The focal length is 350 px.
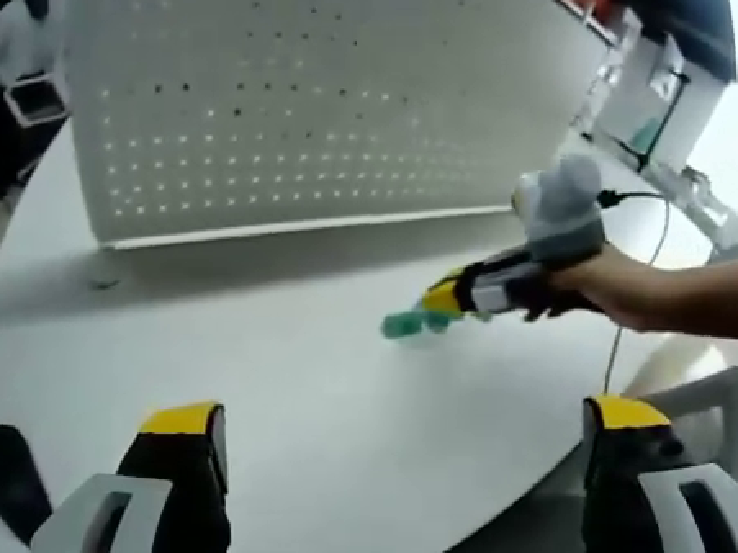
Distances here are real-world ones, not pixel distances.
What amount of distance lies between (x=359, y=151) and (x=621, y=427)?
36.9 centimetres

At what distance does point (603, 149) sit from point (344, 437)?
2.062 metres

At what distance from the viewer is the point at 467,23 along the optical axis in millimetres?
298

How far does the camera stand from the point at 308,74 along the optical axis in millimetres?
284

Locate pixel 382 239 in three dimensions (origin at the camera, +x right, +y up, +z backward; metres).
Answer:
(0.017, 0.049, -0.460)

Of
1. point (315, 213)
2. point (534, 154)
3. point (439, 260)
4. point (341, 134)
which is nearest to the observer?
point (341, 134)

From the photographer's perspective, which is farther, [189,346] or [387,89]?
[387,89]

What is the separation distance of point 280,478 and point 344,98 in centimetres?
34.9

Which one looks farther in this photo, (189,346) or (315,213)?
(315,213)

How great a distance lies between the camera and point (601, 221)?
0.221 meters

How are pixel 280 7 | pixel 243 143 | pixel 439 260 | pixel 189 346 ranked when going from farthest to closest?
pixel 439 260 > pixel 243 143 > pixel 189 346 > pixel 280 7

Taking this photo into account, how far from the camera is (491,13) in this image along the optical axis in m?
0.295

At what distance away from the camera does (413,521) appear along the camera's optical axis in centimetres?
22.4

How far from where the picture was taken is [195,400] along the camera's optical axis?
0.252 metres

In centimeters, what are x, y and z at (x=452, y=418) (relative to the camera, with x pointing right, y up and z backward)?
(7.5, -13.4, -30.0)

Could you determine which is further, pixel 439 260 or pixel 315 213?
pixel 439 260

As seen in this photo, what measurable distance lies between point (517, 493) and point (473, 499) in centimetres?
4.6

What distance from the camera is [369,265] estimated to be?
0.418 m

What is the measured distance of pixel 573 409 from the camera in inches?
12.95

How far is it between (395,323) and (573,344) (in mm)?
255

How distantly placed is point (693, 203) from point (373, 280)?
10.829 feet

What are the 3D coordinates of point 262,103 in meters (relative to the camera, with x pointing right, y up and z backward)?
(-0.104, 0.159, -0.288)

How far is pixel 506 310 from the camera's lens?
283mm
